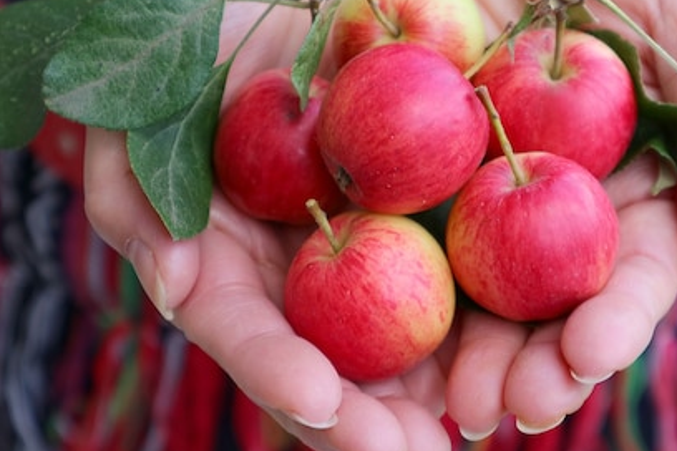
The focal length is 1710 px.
(1) Is the small red apple at pixel (530, 232) less than 27 centimeters out from the lens?
Solution: No
(2) Is the cluster of apples at pixel (427, 161) less than 20 centimeters out from the lens?
Solution: No
(3) Is the ripe red apple at pixel (370, 294) less than 74 centimeters out from the lens?
Solution: Yes
